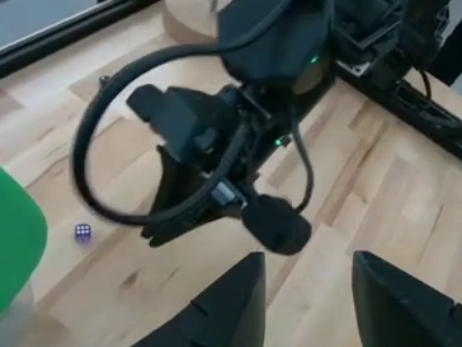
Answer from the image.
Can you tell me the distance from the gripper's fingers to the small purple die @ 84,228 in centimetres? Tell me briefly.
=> Approximately 35.5 cm.
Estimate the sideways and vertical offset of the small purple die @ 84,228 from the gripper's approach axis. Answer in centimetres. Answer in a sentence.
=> The gripper should go 19.9 cm to the left and 11.3 cm down.
